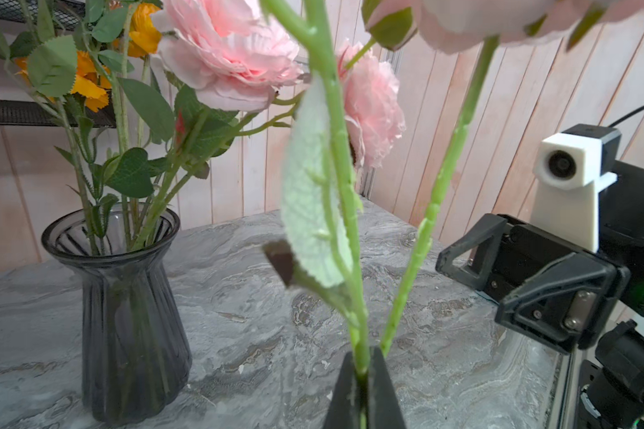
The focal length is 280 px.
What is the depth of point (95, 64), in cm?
28.0
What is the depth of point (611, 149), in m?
0.185
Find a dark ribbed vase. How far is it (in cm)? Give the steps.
Location: (135, 348)
Opposite edges: (109, 220), (132, 422)
Span in pixels = √((132 - 109)² + (422 - 220)²) = 203 px
True span ≈ 20.8 cm
Distance = focal length · true span / span in pixels = 280 · 20.8 / 203 = 28.7 cm
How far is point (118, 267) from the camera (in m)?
0.234
